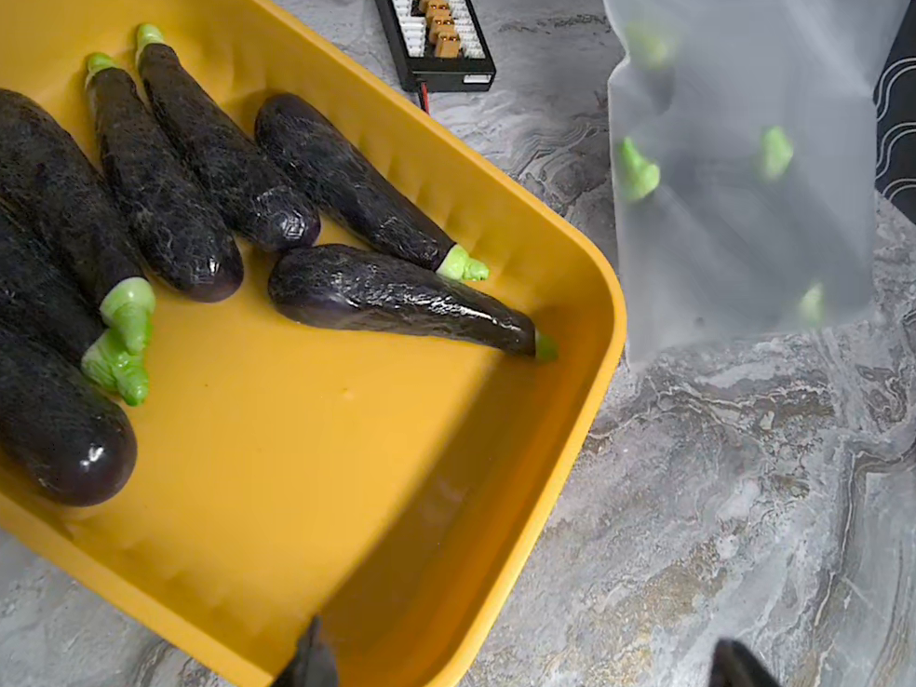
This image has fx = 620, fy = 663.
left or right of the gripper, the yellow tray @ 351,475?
left
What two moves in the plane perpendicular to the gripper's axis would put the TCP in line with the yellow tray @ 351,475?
left by 9.1 centimetres, down by 12.1 centimetres
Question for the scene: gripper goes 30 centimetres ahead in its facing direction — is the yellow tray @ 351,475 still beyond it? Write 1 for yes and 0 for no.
0
